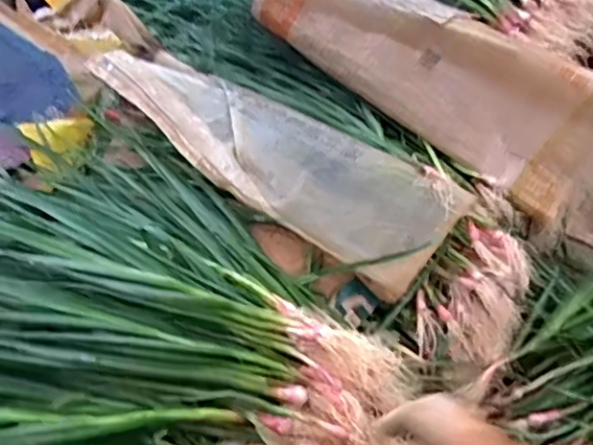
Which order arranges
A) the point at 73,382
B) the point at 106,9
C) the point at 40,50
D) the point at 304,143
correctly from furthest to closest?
the point at 106,9
the point at 40,50
the point at 304,143
the point at 73,382

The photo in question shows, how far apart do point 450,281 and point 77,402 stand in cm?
43.1

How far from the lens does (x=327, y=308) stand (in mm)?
673

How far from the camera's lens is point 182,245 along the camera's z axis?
0.650 m

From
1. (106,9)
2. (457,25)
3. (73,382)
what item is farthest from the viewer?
(106,9)

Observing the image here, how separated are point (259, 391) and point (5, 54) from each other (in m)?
0.752

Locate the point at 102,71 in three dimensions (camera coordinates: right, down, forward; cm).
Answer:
(-27.9, -21.7, 86.3)

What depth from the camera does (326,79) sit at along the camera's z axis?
0.978 metres

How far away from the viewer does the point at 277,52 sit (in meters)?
1.039

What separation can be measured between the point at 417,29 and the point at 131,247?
50.6cm

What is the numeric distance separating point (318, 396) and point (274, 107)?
41.3 cm

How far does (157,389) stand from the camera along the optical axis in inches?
21.40

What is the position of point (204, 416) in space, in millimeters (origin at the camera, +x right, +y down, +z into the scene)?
(-81, 171, 528)

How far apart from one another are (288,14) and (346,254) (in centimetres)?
41.2

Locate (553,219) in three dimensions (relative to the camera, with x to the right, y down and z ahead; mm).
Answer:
(358, -5, 837)

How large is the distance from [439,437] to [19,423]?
1.141 feet

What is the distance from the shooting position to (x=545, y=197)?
848 millimetres

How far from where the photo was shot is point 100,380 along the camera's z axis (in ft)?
1.771

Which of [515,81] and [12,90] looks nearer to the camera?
[515,81]

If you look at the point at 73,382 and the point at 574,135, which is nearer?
the point at 73,382

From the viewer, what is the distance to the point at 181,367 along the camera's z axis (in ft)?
1.823

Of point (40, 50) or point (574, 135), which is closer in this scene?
point (574, 135)

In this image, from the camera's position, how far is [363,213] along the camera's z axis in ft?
2.319
